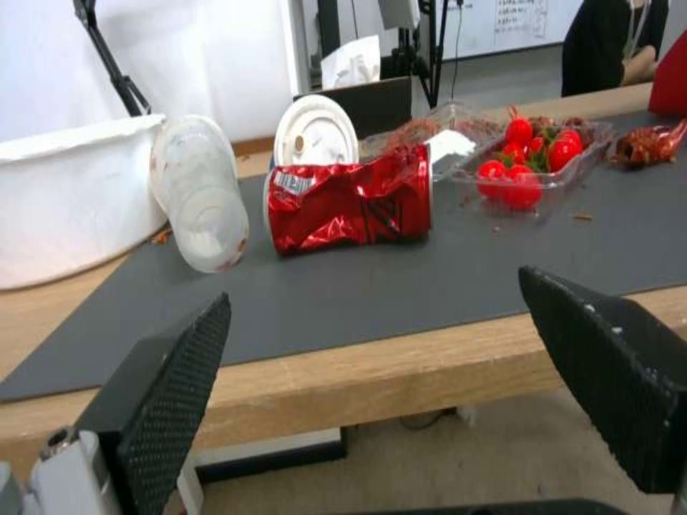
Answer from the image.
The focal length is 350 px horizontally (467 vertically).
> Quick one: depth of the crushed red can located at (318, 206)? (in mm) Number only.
284
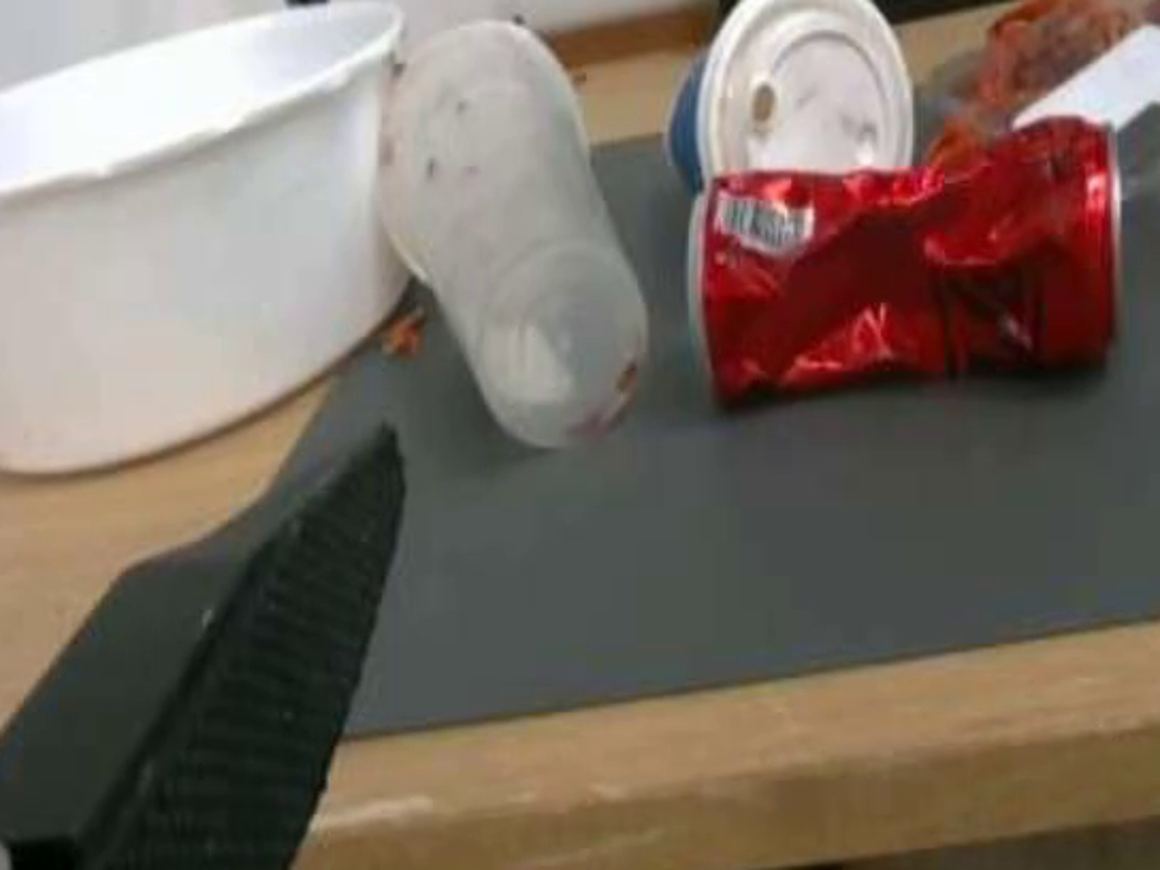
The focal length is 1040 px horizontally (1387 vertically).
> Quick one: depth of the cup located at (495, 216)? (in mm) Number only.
347
